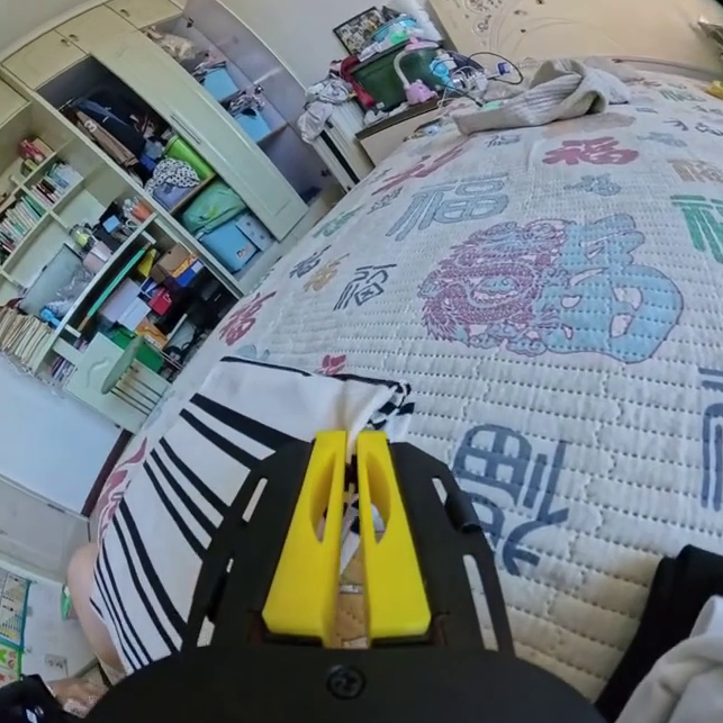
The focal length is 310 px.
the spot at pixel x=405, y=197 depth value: 43.7 cm
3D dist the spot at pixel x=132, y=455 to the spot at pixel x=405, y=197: 54.8 cm
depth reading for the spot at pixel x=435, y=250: 29.2 cm
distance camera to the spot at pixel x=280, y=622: 4.7 cm
